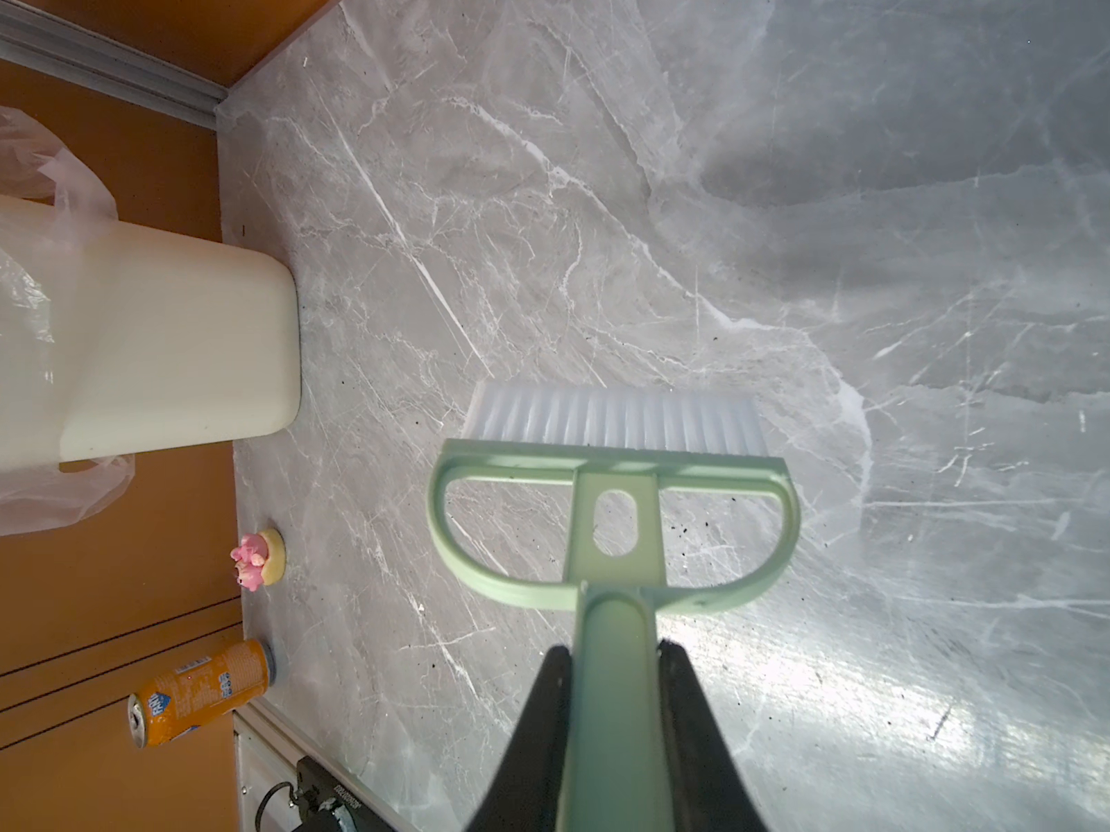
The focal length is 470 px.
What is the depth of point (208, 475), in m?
0.607
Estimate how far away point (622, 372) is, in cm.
27.7
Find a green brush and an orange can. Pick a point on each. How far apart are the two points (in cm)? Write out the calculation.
Green brush: pixel (615, 576), depth ~ 10.7 cm
Orange can: pixel (196, 692), depth ~ 50.7 cm
Gap across the image ~ 52.3 cm
Depth gap = 50.7 - 10.7 = 40.0 cm
Total distance = sqrt(gap across the image**2 + depth gap**2) = sqrt(52.3**2 + 40.0**2) = 65.8 cm
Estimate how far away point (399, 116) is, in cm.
38.4
